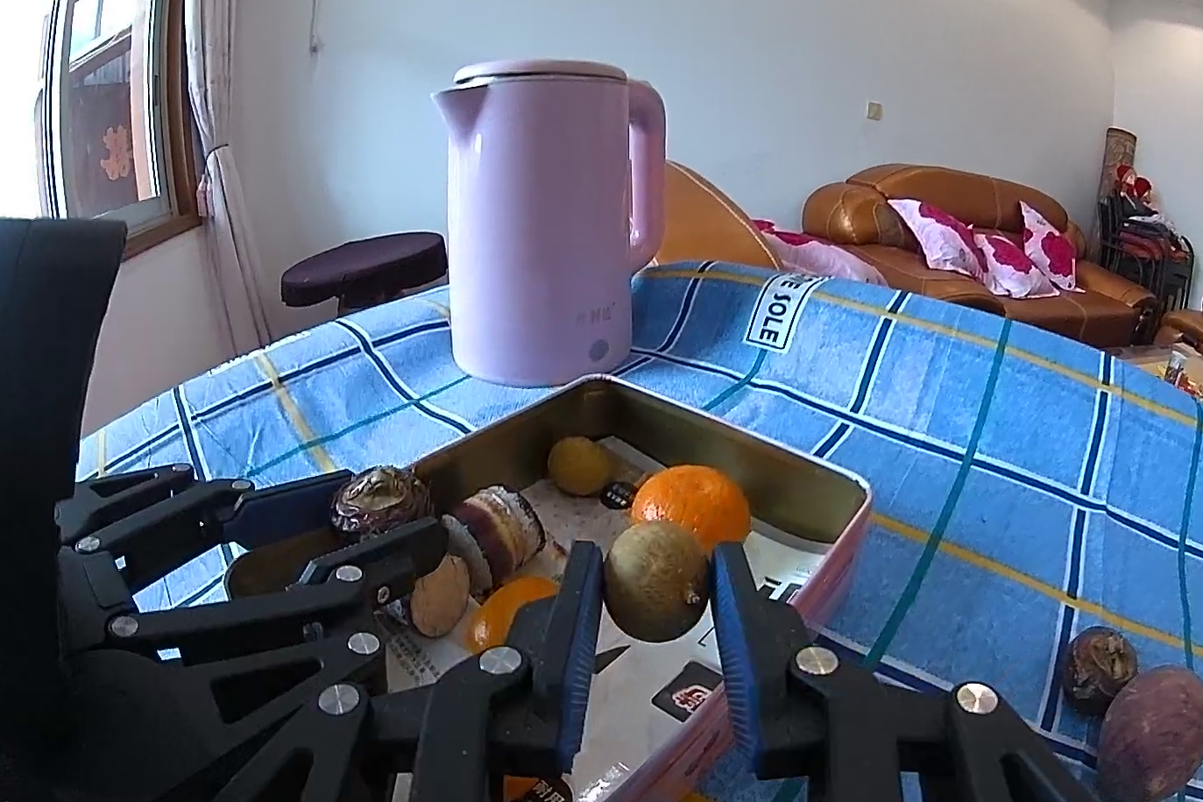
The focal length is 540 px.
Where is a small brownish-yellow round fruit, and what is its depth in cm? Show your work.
Location: (656, 567)
Edges: (655, 521), (655, 642)
Span in pixels = 642 - 521 = 121 px
Real span ≈ 2.7 cm
Depth = focal length × real span / span in pixels = 540 × 2.7 / 121 = 12.0 cm
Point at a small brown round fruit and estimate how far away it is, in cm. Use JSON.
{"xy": [437, 595], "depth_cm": 17.0}
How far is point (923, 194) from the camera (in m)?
2.106
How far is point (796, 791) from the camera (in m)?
0.129
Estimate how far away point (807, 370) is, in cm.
34.2
